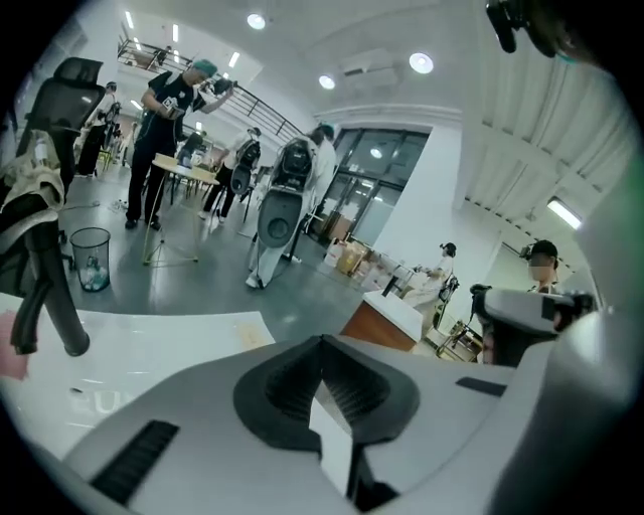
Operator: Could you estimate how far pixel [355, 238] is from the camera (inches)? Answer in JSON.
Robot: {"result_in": 155.2}
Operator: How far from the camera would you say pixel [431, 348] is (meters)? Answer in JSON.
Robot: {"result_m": 2.272}
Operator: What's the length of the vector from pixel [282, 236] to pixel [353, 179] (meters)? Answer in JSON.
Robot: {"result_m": 4.204}
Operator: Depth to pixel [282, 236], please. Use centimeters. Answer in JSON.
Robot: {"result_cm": 118.4}
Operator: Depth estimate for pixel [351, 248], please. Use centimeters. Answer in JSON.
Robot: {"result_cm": 321.5}
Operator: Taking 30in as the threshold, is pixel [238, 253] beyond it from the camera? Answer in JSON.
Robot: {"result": true}
